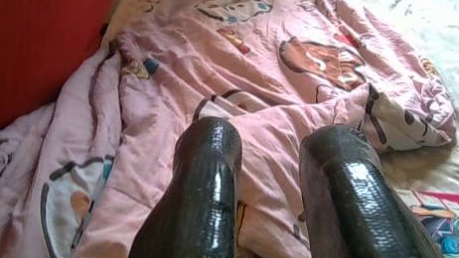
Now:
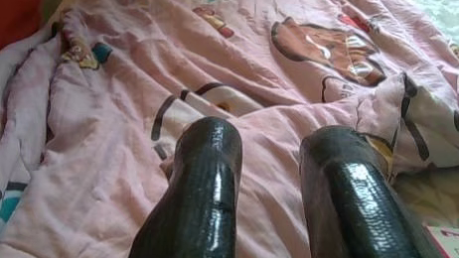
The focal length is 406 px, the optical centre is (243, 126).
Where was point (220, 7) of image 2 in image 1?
[238, 28]
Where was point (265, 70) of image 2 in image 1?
[273, 80]
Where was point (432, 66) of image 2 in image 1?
[403, 77]
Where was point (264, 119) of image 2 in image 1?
[270, 114]
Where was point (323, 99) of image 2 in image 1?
[316, 102]
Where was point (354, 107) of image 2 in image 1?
[332, 106]
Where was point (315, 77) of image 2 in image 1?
[311, 85]
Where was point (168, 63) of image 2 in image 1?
[201, 74]
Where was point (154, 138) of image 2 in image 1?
hidden
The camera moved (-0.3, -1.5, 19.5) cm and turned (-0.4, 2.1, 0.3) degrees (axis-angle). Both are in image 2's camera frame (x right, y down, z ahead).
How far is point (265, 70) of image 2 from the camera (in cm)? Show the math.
Match in image 1: (273, 80)
Lens distortion: small
With the camera's turn undone = (273, 80) rotated by (0.4, -2.1, -0.3) degrees = (258, 77)
Disparity in x = 258 - 265 = -7 px, too small to triangulate
Estimated depth: about 55.4 cm
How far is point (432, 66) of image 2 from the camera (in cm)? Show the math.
Match in image 1: (403, 77)
Lens distortion: small
With the camera's turn undone = (403, 77) rotated by (0.4, -2.1, -0.3) degrees = (386, 74)
Disparity in x = 386 - 432 = -46 px
Pixels from centre = 386 - 243 = 143 px
Depth = (focal length * move right - pixels from centre * move ahead) / disparity = (406 * (-0.3) - 143 * 19.5) / (-46) = (-121.8 - 2788.5) / (-46) = -2910.3 / (-46) = 63.3 cm
